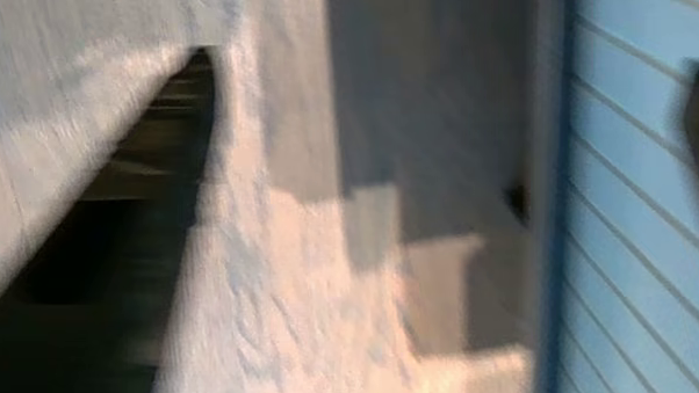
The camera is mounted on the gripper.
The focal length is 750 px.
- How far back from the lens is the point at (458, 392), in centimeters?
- 65.7 centimeters
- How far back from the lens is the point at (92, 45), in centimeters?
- 47.1 centimeters
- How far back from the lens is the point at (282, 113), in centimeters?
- 51.3 centimeters
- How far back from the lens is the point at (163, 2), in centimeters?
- 46.6 centimeters
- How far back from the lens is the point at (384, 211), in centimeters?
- 56.2 centimeters
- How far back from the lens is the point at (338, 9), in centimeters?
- 48.6 centimeters
